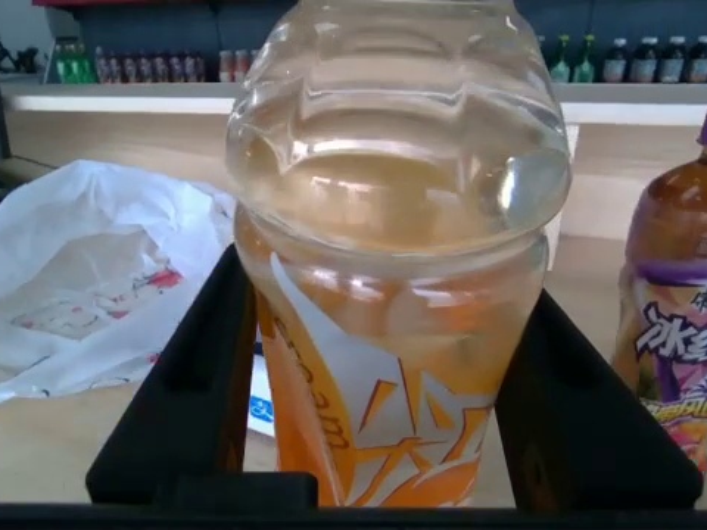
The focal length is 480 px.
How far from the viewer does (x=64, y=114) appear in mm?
742

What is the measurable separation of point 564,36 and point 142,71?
1.517m

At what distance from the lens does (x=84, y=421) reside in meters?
0.347

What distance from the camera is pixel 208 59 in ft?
6.577

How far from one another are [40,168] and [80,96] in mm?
281

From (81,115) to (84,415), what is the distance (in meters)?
0.566

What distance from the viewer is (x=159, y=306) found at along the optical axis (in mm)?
408

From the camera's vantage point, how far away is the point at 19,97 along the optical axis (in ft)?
2.094

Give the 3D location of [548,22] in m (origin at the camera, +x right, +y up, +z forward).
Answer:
(0.675, 0.843, 1.700)

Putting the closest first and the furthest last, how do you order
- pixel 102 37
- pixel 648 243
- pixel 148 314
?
pixel 648 243
pixel 148 314
pixel 102 37

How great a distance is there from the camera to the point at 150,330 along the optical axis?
15.50 inches

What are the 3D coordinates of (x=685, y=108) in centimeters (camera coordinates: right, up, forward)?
(28.8, 13.6, 43.0)

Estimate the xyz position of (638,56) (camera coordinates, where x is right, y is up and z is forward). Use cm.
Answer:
(90.8, 66.7, 157.7)

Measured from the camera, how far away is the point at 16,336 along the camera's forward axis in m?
0.438

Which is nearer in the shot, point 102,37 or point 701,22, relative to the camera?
point 701,22

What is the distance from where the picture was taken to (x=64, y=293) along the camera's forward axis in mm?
511

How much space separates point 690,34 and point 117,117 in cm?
178.6

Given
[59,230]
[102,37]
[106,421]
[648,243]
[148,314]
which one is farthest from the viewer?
[102,37]

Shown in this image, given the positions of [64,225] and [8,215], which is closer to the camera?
[8,215]

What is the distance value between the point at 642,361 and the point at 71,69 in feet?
3.170

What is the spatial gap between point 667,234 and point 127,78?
200.5 centimetres

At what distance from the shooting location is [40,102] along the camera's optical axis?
0.630 metres

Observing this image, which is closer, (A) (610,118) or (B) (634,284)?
(B) (634,284)
